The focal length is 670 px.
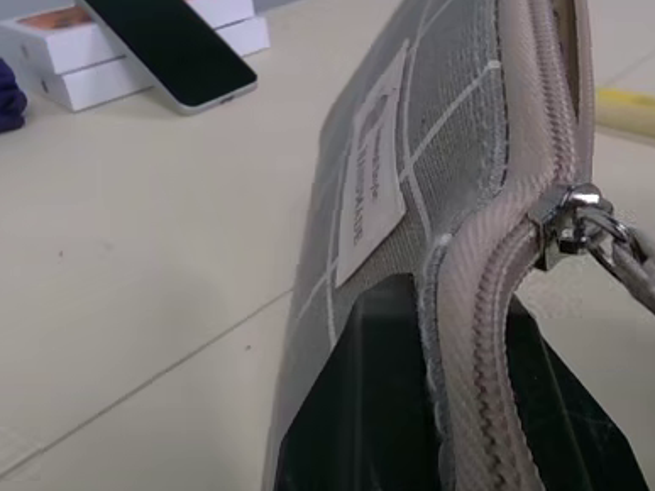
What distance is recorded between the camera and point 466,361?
0.215 ft

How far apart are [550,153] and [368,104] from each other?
0.075 metres

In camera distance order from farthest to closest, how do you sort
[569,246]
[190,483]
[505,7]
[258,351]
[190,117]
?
1. [190,117]
2. [258,351]
3. [190,483]
4. [505,7]
5. [569,246]

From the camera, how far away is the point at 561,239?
0.081 meters

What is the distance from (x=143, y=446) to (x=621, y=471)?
18.5 cm

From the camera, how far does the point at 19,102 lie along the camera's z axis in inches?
19.35

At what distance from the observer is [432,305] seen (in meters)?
0.071

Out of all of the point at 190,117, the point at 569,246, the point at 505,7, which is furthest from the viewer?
the point at 190,117

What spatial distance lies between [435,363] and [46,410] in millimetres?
207

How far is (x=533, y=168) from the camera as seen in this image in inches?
3.43

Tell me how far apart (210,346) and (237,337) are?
11mm

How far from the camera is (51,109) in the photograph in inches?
20.87

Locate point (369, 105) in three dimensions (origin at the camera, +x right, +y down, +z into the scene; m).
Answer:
(0.010, -0.033, 0.156)

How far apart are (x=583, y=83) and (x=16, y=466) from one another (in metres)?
0.203

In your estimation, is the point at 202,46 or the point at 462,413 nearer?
the point at 462,413

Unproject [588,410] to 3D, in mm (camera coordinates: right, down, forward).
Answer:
(26, 16, 64)

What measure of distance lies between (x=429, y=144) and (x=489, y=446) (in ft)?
0.220

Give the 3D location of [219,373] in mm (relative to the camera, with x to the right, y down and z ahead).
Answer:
(-39, 46, 243)

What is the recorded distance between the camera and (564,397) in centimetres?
6.5

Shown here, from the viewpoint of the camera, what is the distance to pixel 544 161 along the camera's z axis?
8.8 centimetres

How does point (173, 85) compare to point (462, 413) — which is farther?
point (173, 85)

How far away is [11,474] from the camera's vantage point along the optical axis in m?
0.214
